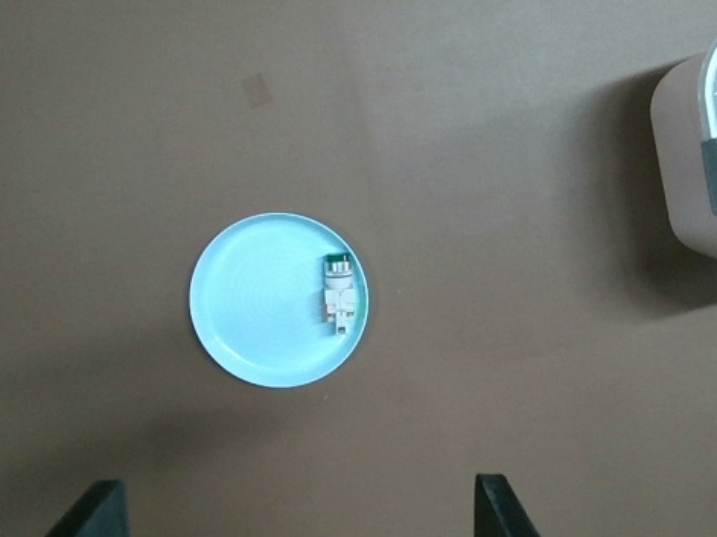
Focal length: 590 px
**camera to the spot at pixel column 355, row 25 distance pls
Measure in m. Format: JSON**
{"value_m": 0.58}

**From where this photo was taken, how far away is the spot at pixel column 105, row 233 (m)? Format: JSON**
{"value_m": 0.60}

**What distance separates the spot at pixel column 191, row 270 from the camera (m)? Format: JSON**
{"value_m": 0.61}

